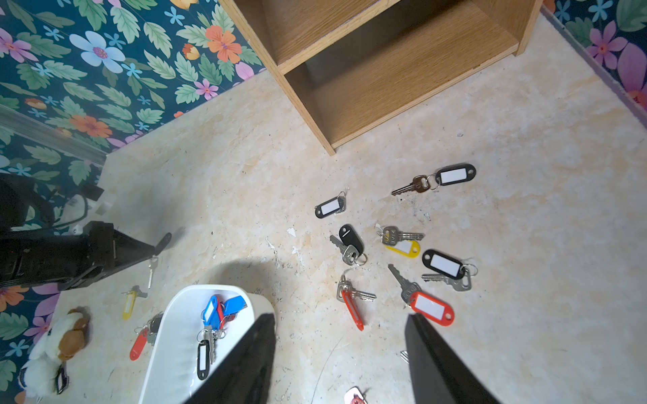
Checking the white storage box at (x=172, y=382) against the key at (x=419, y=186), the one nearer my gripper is the key.
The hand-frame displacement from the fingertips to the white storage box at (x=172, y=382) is 22.8 cm to the left, 26.9 cm down and 11.1 cm forward.
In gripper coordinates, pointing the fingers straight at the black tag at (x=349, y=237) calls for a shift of 2.1 cm to the right and 10.6 cm down.
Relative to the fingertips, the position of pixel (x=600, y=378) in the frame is lower.
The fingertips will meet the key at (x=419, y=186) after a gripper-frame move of 11.7 cm to the right, 4.0 cm down and 22.9 cm forward.
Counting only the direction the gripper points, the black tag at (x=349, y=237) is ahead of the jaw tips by 20.5 cm.
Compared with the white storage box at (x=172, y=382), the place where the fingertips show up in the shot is higher.
